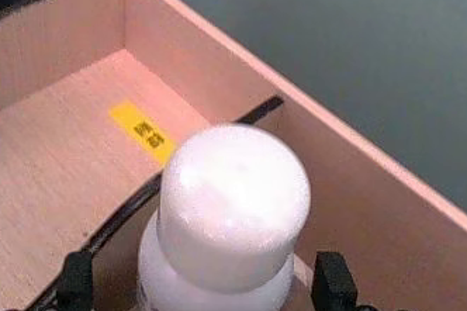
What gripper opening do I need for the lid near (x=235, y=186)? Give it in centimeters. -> Probably around 3.3 cm.
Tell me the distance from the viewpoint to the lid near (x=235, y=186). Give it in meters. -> Maybe 0.126 m.
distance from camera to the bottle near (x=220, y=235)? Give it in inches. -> I'd say 4.7 in.
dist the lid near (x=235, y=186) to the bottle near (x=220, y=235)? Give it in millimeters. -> Best guess: 12 mm.
